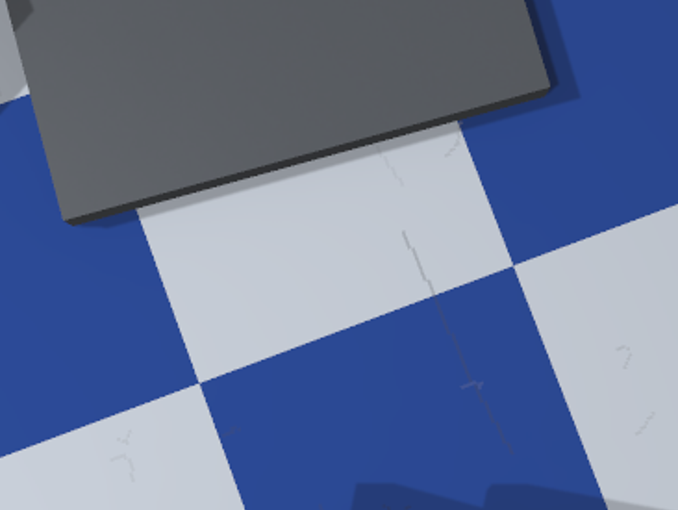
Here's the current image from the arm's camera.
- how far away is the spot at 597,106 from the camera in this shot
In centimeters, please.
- Approximately 15 centimeters
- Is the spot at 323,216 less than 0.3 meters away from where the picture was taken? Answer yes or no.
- Yes
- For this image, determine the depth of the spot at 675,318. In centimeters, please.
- Approximately 14 centimeters
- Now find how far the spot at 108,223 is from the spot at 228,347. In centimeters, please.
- Approximately 3 centimeters
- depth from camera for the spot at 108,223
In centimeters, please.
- Approximately 15 centimeters
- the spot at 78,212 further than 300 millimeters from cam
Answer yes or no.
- No
